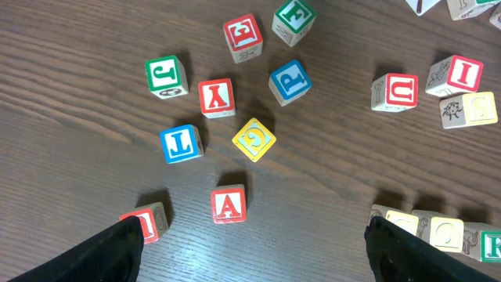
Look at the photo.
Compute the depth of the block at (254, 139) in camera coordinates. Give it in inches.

Somewhere near 9.1 inches.

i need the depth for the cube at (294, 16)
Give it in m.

0.239 metres from the camera.

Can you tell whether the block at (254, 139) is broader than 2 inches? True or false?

False.

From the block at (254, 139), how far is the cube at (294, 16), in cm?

About 12.2 centimetres, straight-line.

